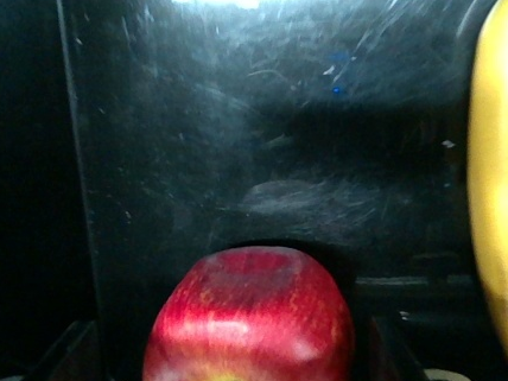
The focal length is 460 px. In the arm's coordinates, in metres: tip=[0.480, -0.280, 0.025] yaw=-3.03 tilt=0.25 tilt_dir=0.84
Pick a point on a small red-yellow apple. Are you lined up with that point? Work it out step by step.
Small red-yellow apple: pixel (249, 350)
Spot straight below the gripper: (237, 329)
Gap right in the image ≈ 0.013 m
Gap up in the image ≈ 0.018 m (measured parallel to the ground, though from here the point appears below the landing spot)
Image right, in the arm's axes = (cos(yaw), sin(yaw)) = (cos(-3.03), sin(-3.03)) = (-0.994, -0.111)
Image up, in the arm's axes = (-sin(yaw), cos(yaw)) = (0.111, -0.994)
Move = gap right · image right + gap up · image up = 0.013 · (-0.994, -0.111) + 0.018 · (0.111, -0.994) = (-0.011, -0.019) m
Goal = tip + move = (0.480, -0.280) + (-0.011, -0.019) = (0.469, -0.299) m
Distance to move = √((-0.011)² + (-0.019)²) = 0.022 m
Lined up (within 0.02 m)? 0.022 ≥ 0.02, so no
